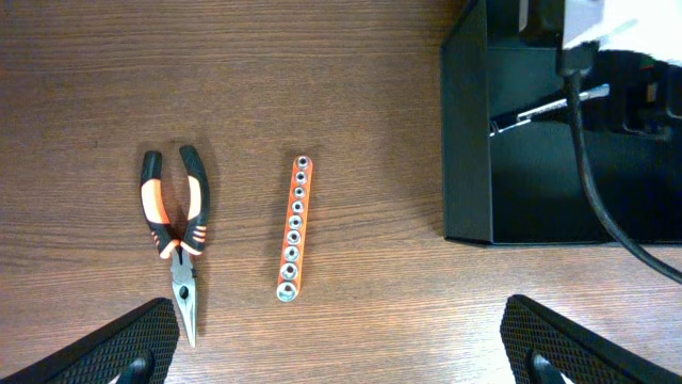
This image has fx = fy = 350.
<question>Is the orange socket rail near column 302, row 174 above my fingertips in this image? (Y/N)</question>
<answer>Y</answer>
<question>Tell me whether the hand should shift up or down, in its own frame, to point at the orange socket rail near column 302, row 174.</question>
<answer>down</answer>
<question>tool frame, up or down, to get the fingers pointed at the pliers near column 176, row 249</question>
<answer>down</answer>
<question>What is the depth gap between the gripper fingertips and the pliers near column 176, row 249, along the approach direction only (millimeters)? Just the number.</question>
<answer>162</answer>
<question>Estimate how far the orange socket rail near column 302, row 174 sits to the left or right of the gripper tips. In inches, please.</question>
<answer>left 1.3</answer>
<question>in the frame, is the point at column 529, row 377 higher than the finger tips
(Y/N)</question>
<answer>N</answer>
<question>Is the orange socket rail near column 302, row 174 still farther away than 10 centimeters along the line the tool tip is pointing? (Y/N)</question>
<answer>Y</answer>
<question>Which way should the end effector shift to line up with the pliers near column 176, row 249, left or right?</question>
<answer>left</answer>
